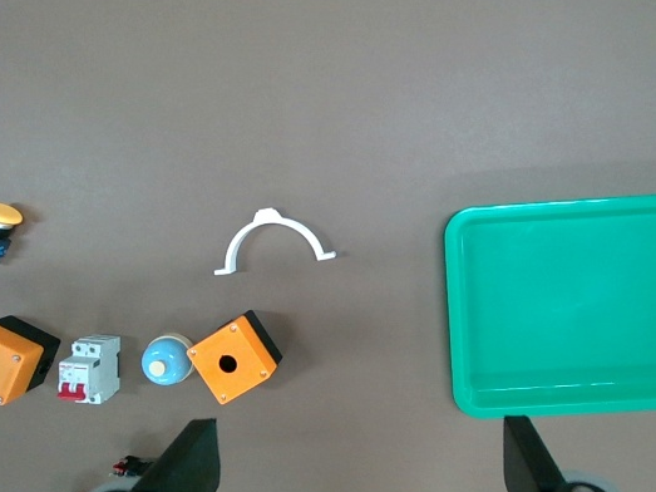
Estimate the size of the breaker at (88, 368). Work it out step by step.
Physical size ≈ 7.9 cm
Opposite edges: (87, 403), (90, 337)
Apparent size = √((90 - 87)² + (403 - 337)²) = 66 px
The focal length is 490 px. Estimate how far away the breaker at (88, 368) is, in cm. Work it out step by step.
Distance from the camera = focal length · physical size / apparent size = 490 · 7.9 / 66 = 58.7 cm
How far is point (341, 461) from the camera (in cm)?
64.6
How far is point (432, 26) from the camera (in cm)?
57.3
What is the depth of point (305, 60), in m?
0.583
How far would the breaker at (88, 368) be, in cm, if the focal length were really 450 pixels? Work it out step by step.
Distance from the camera = focal length · physical size / apparent size = 450 · 7.9 / 66 = 53.9 cm
